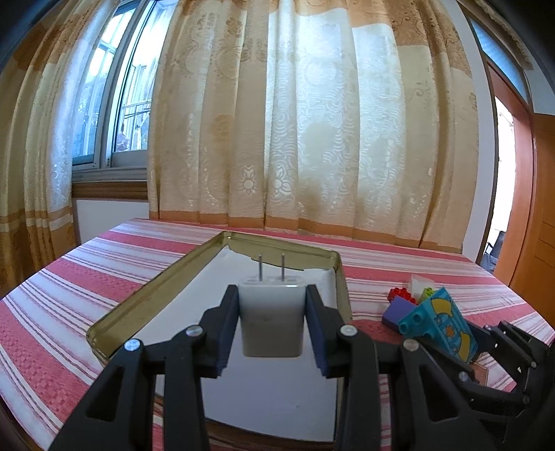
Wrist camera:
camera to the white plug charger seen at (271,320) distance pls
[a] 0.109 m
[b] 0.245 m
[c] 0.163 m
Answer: a
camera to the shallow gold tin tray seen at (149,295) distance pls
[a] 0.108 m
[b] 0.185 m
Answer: b
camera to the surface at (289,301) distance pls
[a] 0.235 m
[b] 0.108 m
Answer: b
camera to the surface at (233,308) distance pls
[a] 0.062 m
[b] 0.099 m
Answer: b
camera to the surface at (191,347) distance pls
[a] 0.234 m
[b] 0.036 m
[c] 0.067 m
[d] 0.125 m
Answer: c
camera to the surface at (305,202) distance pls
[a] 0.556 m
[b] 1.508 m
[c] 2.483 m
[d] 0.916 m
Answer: a
